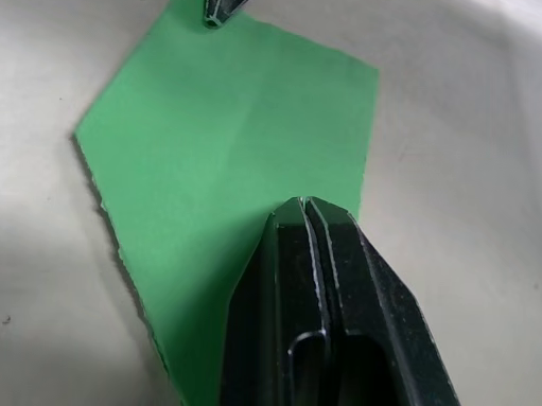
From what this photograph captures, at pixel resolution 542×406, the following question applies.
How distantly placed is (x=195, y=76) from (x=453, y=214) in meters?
0.083

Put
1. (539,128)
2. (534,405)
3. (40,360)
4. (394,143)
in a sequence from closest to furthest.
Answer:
(40,360) < (534,405) < (394,143) < (539,128)

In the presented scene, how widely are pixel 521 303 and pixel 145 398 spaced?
9.7 cm

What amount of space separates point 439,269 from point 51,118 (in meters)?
0.104

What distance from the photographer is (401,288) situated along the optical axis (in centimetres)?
6.8

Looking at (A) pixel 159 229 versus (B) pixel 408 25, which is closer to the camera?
(A) pixel 159 229

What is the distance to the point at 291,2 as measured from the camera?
154 mm

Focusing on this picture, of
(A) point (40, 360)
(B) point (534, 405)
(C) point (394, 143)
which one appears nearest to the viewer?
(A) point (40, 360)

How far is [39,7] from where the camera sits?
11.3 cm

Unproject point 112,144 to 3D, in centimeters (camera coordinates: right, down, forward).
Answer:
(-3.6, -1.3, 9.6)

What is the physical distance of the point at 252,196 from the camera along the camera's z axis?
3.89 inches

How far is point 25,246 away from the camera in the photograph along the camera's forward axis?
8.1 centimetres

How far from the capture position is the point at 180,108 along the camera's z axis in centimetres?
10.5

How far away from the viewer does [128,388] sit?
2.96 inches

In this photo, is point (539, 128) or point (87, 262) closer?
point (87, 262)

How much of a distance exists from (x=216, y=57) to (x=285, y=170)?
0.041m

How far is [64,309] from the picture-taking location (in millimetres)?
78

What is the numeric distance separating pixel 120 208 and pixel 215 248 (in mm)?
22

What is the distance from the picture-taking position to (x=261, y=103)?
0.375 ft

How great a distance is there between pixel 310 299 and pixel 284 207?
0.103 ft

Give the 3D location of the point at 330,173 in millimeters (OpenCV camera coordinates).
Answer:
(16, -8, 111)

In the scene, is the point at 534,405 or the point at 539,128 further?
the point at 539,128

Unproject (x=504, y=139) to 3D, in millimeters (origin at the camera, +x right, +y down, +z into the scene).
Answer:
(84, -23, 149)
